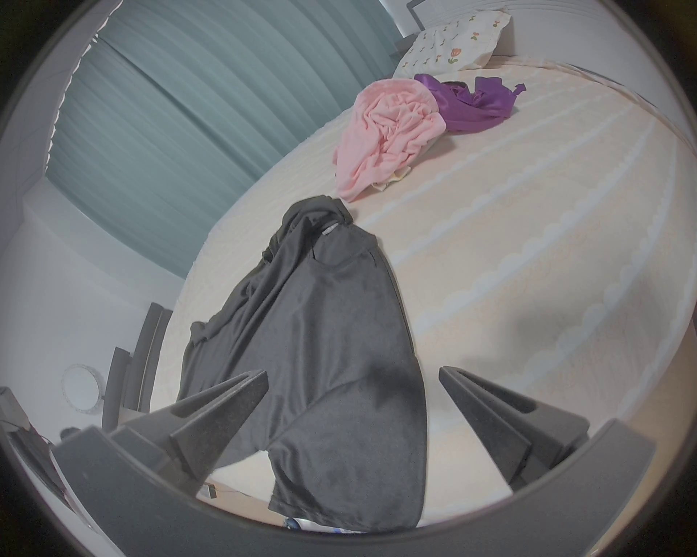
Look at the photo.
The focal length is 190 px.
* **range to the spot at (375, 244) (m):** 0.22
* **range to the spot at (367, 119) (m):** 0.25
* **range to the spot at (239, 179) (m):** 1.34
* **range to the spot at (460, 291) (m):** 0.14
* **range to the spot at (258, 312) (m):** 0.27
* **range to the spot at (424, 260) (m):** 0.18
